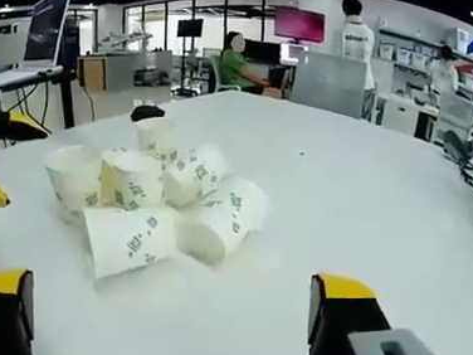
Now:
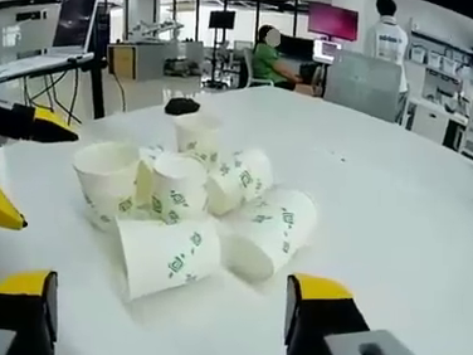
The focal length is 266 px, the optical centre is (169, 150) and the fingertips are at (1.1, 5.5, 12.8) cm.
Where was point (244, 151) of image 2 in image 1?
[200, 148]
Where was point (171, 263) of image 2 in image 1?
[130, 242]
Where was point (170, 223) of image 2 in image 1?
[129, 210]
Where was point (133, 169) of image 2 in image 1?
[97, 167]
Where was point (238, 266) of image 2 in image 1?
[194, 249]
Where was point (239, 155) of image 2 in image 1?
[195, 151]
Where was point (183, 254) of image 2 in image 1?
[140, 234]
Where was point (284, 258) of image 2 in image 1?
[236, 239]
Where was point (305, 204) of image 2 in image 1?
[252, 190]
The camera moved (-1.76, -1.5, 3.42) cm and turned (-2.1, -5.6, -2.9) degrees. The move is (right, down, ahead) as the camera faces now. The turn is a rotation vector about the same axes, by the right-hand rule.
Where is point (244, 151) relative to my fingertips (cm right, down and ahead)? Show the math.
In image 1: (200, 148)
Lens distortion: too large to triangulate
Estimated depth ~ 33.4 cm
Right of the camera ~ 9.7 cm
Down from the camera ~ 0.2 cm
Offset = (right, down, depth) - fingertips = (9.7, 0.2, 33.4) - (1.1, 5.5, 12.8) = (8.6, -5.3, 20.6) cm
Would the fingertips close on that exact spot? no
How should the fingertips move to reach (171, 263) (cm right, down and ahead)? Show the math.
In image 1: (130, 242)
Lens distortion: small
Without the rotation = (130, 242) rotated by (2.1, 5.6, 2.9) degrees = (152, 229)
Shift in y = 229 - 263 = -34 px
Pixels from centre = 229 - 150 = 79 px
Depth = (focal length * move down - pixels from centre * move ahead) / shift = (266 * (-1.5) - 79 * 3.42) / (-34) = (-399 - 270.18) / (-34) = -669.18 / (-34) = 19.7 cm
Right of the camera ~ 0.2 cm
Down from the camera ~ 9.0 cm
Offset = (right, down, depth) - fingertips = (0.2, 9.0, 19.7) - (1.1, 5.5, 12.8) = (-0.9, 3.5, 6.9) cm
Would the fingertips close on that exact spot? no
